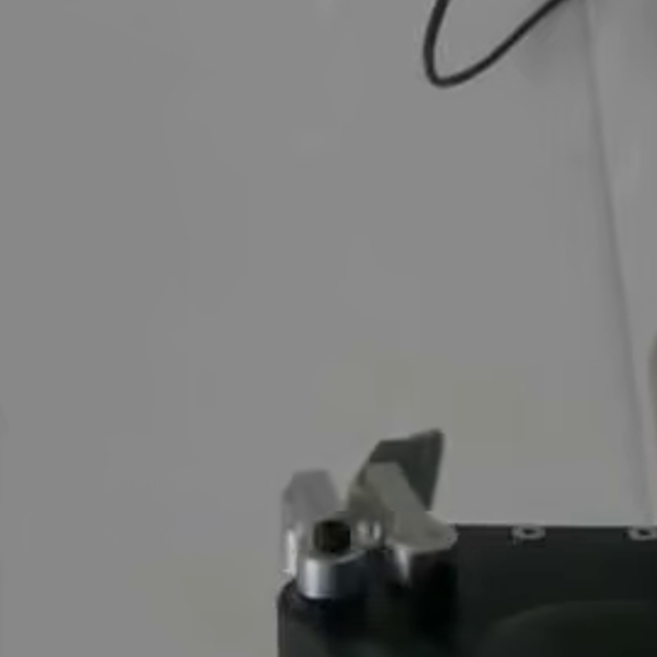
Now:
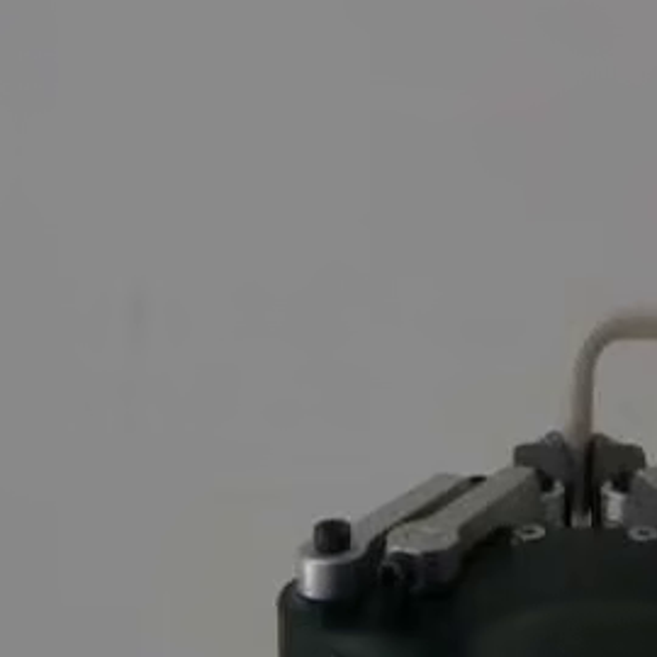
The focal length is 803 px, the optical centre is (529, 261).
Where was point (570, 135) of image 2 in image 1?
[113, 74]
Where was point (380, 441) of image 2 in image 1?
out of view
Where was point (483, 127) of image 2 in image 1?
[31, 77]
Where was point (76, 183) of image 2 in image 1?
out of view
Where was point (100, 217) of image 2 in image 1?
out of view
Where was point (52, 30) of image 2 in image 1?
out of view
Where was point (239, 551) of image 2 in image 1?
out of view
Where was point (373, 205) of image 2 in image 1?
out of view
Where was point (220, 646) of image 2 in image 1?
out of view
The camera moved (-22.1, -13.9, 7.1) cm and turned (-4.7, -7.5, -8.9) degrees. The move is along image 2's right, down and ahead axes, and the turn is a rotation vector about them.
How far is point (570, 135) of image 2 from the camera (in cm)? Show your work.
Match in image 1: (113, 74)
Lens distortion: small
Corrected for the turn = (113, 74) rotated by (4.7, 7.5, 8.9) degrees = (267, -37)
Shift in x = 267 - 570 = -303 px
Pixels from centre = 267 - 529 = -262 px
Depth = (focal length · move right - pixels from centre · move ahead) / shift = (803 · (-22.1) - (-262) · 7.1) / (-303) = (-17746.3 - (-1860.2)) / (-303) = -15886.1 / (-303) = 52.4 cm
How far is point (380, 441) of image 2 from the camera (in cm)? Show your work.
Match in image 1: out of view, so can't triangulate
Depth by eye ≈ 51.2 cm
